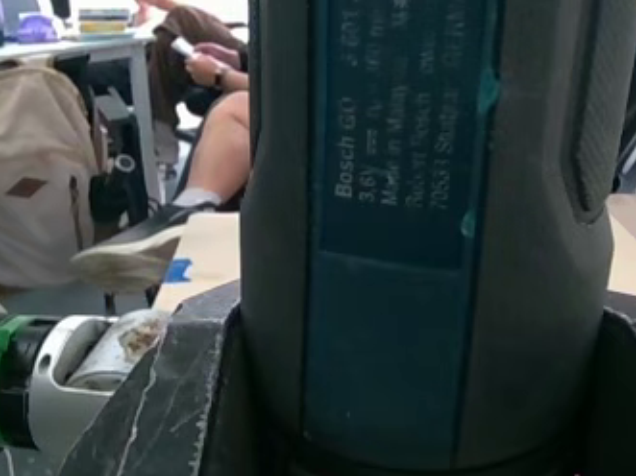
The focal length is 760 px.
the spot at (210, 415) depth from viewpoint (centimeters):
7
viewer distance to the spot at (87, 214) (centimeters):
134
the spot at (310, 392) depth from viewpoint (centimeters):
7
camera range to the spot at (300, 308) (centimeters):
7
